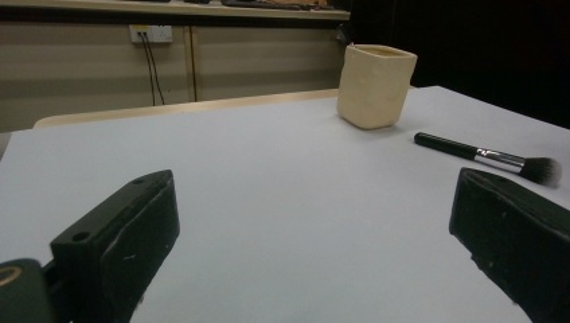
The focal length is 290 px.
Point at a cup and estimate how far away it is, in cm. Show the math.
Location: (378, 67)
Edge pixels: (340, 81), (406, 93)
Apparent size = √((406 − 340)² + (93 − 81)²) = 67 px
Physical size ≈ 9.7 cm
Depth = focal length × physical size / apparent size = 290 × 9.7 / 67 = 42.0 cm
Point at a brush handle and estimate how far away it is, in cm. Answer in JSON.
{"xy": [449, 147], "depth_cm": 39.0}
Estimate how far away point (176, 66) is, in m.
1.419
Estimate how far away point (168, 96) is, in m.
1.466
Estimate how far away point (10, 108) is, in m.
1.151
